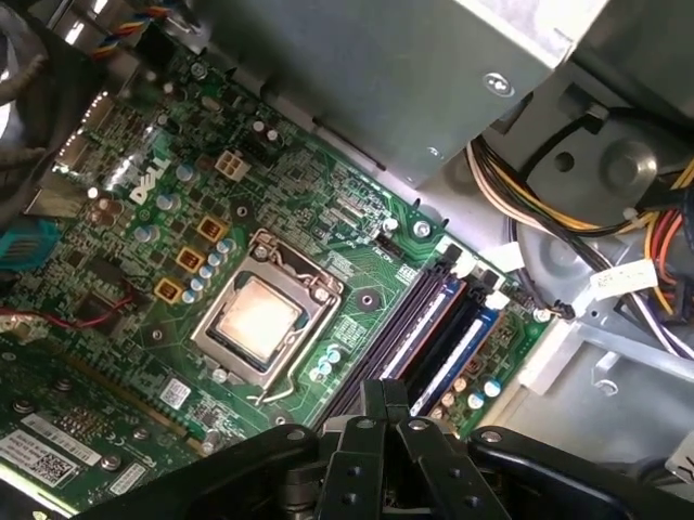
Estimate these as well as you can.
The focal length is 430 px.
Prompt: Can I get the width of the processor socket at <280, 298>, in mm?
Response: Around 50 millimetres across.

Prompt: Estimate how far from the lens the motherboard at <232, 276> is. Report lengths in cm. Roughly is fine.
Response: The motherboard at <232, 276> sits about 21 centimetres away.

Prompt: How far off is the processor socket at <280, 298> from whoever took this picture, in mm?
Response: The processor socket at <280, 298> sits about 207 millimetres away.

